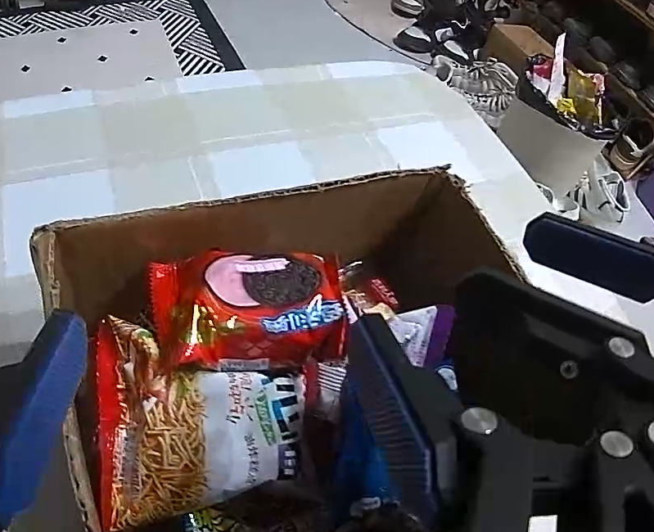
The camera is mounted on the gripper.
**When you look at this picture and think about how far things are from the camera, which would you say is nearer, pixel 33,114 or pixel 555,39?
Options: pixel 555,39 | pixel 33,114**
pixel 33,114

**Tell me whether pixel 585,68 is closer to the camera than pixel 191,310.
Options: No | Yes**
No

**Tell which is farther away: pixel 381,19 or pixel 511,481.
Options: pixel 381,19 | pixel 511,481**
pixel 381,19

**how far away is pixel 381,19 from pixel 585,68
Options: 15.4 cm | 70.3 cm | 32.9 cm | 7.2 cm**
70.3 cm

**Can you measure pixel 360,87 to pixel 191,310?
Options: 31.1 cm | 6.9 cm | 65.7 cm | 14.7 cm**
31.1 cm

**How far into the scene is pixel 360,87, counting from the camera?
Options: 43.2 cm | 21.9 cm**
43.2 cm

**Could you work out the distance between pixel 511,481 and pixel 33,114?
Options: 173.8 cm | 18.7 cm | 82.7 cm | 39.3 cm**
39.3 cm

